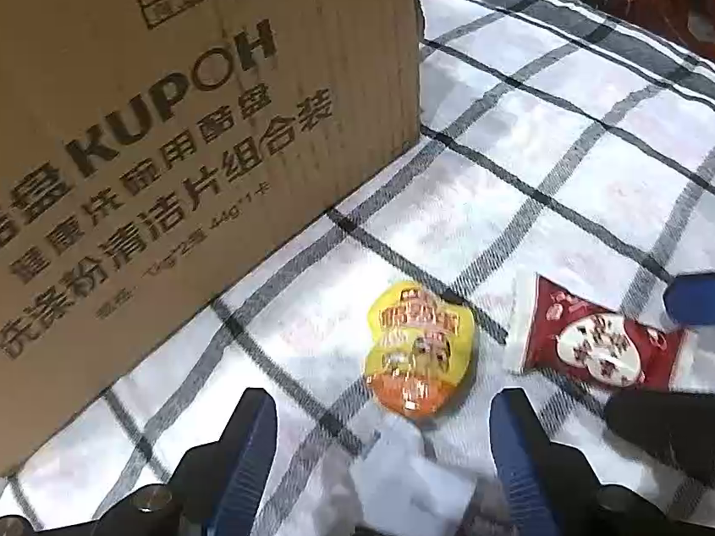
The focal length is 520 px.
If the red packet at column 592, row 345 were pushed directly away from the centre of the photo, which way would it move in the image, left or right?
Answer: right
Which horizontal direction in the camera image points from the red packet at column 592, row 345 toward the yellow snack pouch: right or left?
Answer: left
